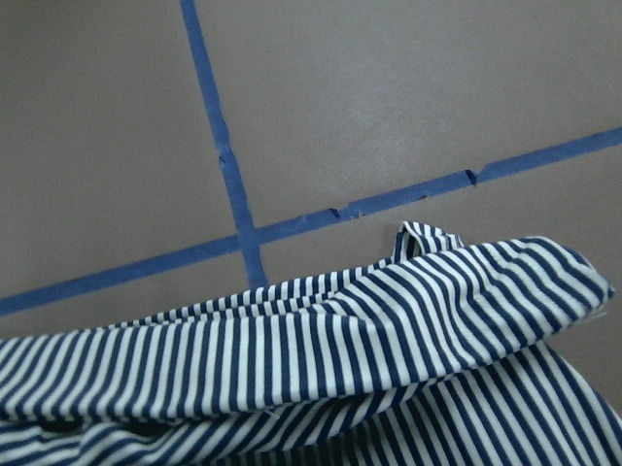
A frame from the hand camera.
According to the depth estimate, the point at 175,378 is 6.9 in from the camera.
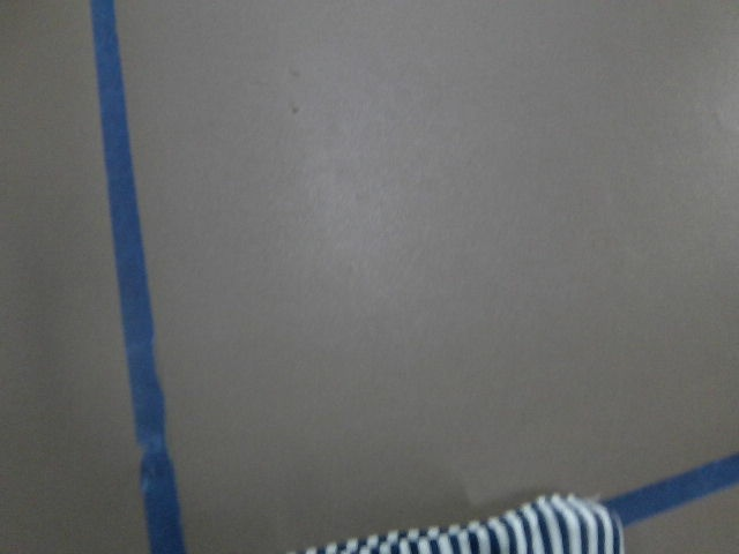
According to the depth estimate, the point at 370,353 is 7.7 in from the camera.
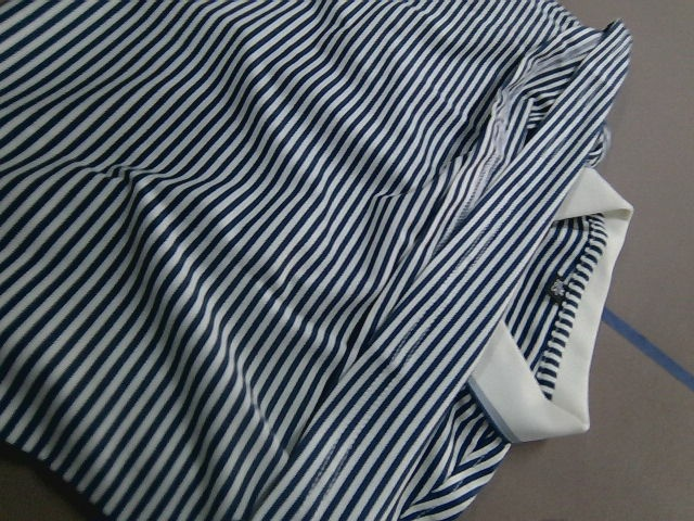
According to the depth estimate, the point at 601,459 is 10.3 in from the camera.
